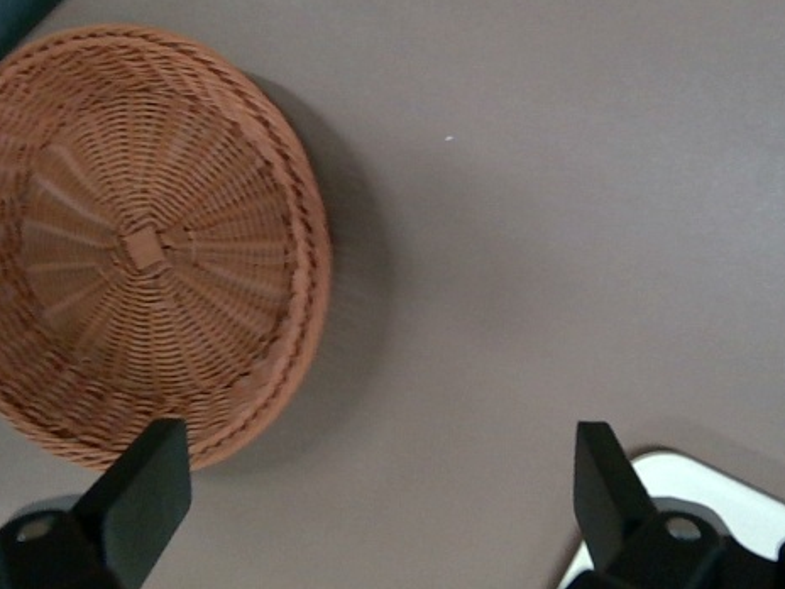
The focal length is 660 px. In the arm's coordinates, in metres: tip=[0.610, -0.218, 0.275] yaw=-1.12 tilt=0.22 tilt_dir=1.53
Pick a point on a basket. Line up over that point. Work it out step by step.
Basket: at (126, 242)
Spot straight below the gripper: (494, 272)
Offset right in the image ~ -0.257 m
Offset up in the image ~ 0.019 m
Image right, in the arm's axes = (cos(yaw), sin(yaw)) = (cos(-1.12), sin(-1.12)) = (0.436, -0.900)
Image up, in the arm's axes = (-sin(yaw), cos(yaw)) = (0.900, 0.436)
Move = offset right * image right + offset up * image up = -0.257 * (0.436, -0.900) + 0.019 * (0.900, 0.436) = (-0.095, 0.240) m
New position = tip + move = (0.610, -0.218) + (-0.095, 0.240) = (0.515, 0.022) m
Length of the move = sqrt((-0.095)**2 + 0.240**2) = 0.258 m
Lined up before moving (within 0.02 m)? 0.258 >= 0.02, so no
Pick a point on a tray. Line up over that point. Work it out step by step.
Tray: at (770, 500)
Spot straight below the gripper: (494, 272)
Offset right in the image ~ 0.171 m
Offset up in the image ~ -0.142 m
Image right, in the arm's axes = (cos(yaw), sin(yaw)) = (cos(-1.12), sin(-1.12)) = (0.436, -0.900)
Image up, in the arm's axes = (-sin(yaw), cos(yaw)) = (0.900, 0.436)
Move = offset right * image right + offset up * image up = 0.171 * (0.436, -0.900) + (-0.142) * (0.900, 0.436) = (-0.053, -0.216) m
New position = tip + move = (0.610, -0.218) + (-0.053, -0.216) = (0.557, -0.434) m
Length of the move = sqrt((-0.053)**2 + (-0.216)**2) = 0.222 m
Lined up before moving (within 0.02 m)? 0.222 >= 0.02, so no
